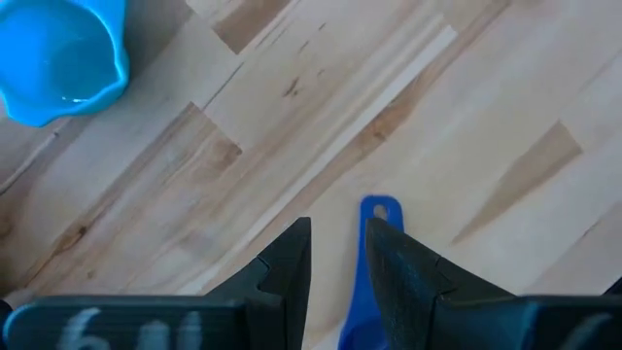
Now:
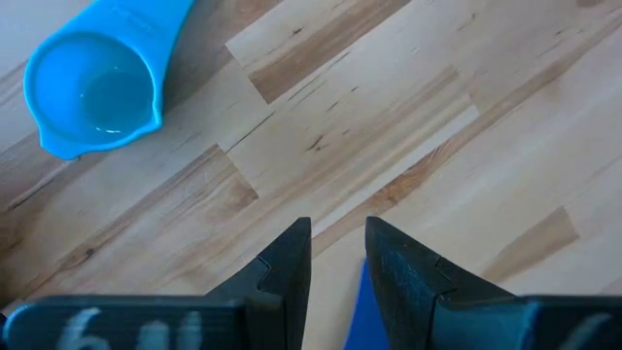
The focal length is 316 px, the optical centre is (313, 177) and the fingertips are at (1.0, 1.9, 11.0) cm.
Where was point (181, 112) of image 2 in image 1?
[150, 75]
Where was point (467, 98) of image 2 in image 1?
[442, 18]
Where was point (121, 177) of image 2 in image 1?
[102, 148]
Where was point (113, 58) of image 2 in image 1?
[70, 24]
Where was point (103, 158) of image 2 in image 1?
[81, 132]
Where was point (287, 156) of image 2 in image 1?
[264, 105]
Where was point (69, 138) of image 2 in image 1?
[36, 105]
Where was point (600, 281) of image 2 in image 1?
[601, 205]
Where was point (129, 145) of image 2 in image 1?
[101, 108]
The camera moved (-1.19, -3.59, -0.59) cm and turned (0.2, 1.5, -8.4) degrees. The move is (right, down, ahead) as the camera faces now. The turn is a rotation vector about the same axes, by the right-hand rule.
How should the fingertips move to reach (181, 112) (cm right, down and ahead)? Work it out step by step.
In image 1: (150, 75)
Lens distortion: small
With the camera's turn undone = (150, 75) rotated by (-0.2, -1.5, 8.4) degrees = (157, 51)
Parallax in y = 51 - 112 = -61 px
Pixels from centre = 51 - 177 = -126 px
Depth = (focal length × move down - pixels from centre × move ahead) / parallax = (316 × (-3.59) - (-126) × (-0.59)) / (-61) = (-1134.44 - 74.34) / (-61) = -1208.78 / (-61) = 19.8 cm
Right of the camera = (x - centre x) × depth / focal length = (181 - 313) × 19.8 / 316 = -8.3 cm
Down from the camera = (y - centre y) × depth / focal length = (112 - 177) × 19.8 / 316 = -4.1 cm
From the fingertips = (right, down, depth) - fingertips = (-8.3, -4.1, 19.8) - (1.0, 1.9, 11.0) = (-9.3, -6.0, 8.8) cm
Between the fingers? no
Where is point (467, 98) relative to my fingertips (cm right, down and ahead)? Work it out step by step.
In image 1: (442, 18)
Lens distortion: small
With the camera's turn undone = (442, 18) rotated by (-0.2, -1.5, 8.4) degrees = (454, 41)
Parallax in y = 41 - 98 = -57 px
Pixels from centre = 41 - 177 = -136 px
Depth = (focal length × move down - pixels from centre × move ahead) / parallax = (316 × (-3.59) - (-136) × (-0.59)) / (-57) = (-1134.44 - 80.24) / (-57) = -1214.68 / (-57) = 21.3 cm
Right of the camera ≈ 10.5 cm
Down from the camera ≈ -5.4 cm
From the fingertips = (right, down, depth) - fingertips = (10.5, -5.4, 21.3) - (1.0, 1.9, 11.0) = (9.5, -7.3, 10.3) cm
Between the fingers? no
